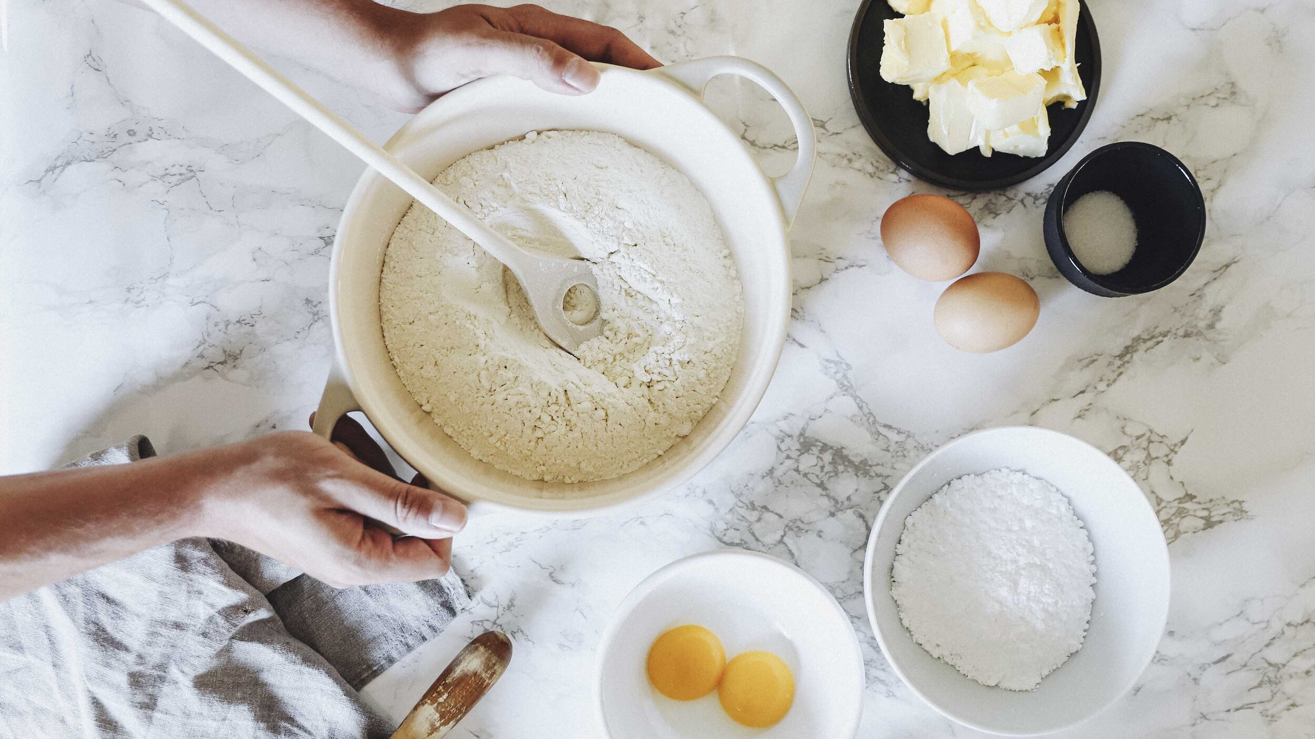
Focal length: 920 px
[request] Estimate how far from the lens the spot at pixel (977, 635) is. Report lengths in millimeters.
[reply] Around 499 millimeters
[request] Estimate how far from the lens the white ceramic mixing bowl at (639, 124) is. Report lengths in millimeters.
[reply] Around 479 millimeters
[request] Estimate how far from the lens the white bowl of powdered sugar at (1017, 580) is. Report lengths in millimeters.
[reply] Around 496 millimeters
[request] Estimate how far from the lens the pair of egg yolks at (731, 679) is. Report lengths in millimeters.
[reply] Around 513 millimeters
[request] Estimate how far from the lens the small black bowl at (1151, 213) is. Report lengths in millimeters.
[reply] Around 501 millimeters
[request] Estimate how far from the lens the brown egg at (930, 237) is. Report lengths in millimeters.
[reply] Around 478 millimeters
